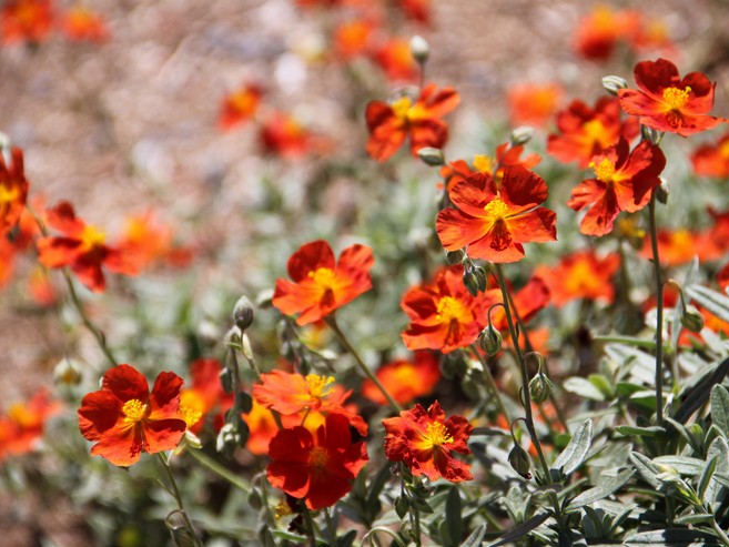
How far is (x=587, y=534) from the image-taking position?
187 cm

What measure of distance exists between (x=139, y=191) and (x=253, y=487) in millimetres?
3281

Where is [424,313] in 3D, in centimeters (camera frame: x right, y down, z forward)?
(16, 10, 202)

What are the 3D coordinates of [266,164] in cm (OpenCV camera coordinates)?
(-61, -68, 482)

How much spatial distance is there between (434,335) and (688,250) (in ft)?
4.76

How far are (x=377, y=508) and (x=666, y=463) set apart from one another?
0.78 metres

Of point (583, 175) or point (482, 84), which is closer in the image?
point (583, 175)

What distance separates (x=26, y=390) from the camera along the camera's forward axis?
160 inches

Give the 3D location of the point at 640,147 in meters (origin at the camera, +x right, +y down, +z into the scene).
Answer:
(0.62, -0.28, 1.74)

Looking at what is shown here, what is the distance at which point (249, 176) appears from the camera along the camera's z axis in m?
4.86

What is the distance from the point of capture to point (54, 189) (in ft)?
16.3

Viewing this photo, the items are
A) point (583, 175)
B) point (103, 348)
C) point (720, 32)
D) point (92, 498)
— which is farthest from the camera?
point (720, 32)

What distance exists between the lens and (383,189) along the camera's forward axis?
393cm

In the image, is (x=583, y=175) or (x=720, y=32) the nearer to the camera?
(x=583, y=175)

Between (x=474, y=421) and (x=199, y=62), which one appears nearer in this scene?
(x=474, y=421)

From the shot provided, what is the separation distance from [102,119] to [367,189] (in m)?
2.01

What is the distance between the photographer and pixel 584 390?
7.46ft

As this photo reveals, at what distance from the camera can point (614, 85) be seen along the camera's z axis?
6.02 feet

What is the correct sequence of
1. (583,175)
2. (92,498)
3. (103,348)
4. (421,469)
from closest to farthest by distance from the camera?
(421,469)
(103,348)
(583,175)
(92,498)

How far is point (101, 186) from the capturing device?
496 centimetres

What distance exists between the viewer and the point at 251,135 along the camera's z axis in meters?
5.14

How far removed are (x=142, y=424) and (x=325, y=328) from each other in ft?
5.09

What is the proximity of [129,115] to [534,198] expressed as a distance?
4.16 m
